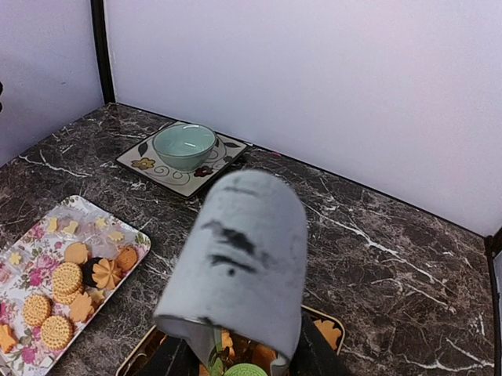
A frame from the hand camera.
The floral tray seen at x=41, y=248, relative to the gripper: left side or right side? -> left
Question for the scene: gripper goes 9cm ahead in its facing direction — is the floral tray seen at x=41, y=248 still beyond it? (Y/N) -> Y
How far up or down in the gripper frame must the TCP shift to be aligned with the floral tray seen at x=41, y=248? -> down by 14.9cm
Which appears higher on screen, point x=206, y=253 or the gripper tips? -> point x=206, y=253
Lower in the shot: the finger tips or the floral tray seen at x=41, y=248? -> the finger tips
